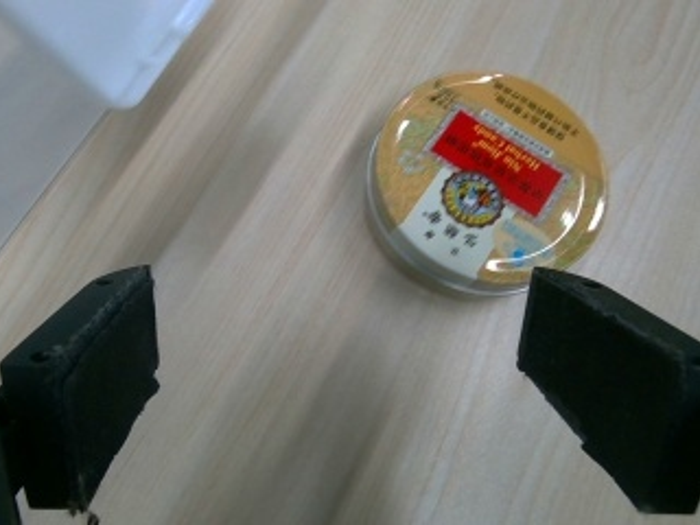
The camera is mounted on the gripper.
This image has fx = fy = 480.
Operator: The tin: how wide, in m? Just the number.
Robot: 0.070
